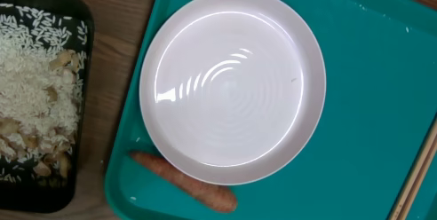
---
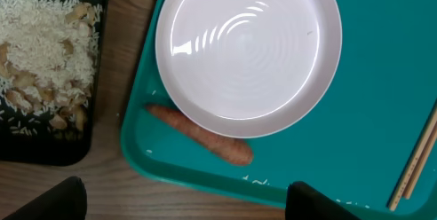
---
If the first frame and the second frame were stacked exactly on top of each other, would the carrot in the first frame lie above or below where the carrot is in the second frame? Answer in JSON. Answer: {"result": "below"}
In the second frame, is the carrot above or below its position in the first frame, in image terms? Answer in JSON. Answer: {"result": "above"}
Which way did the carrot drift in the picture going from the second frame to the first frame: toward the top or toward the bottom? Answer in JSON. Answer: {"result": "toward the bottom"}
